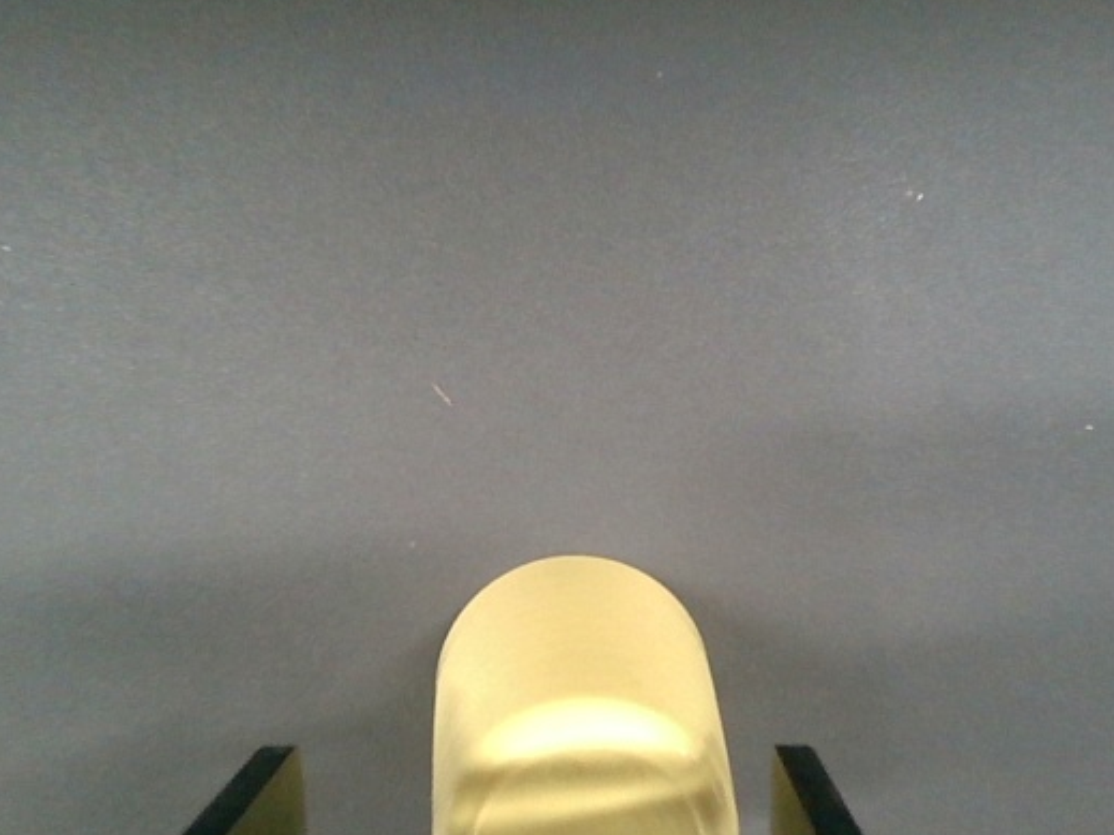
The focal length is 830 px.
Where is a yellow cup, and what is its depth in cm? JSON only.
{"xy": [584, 831], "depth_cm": 15.0}
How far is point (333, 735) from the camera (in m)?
0.23
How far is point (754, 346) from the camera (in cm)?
22.3
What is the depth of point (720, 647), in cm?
23.3
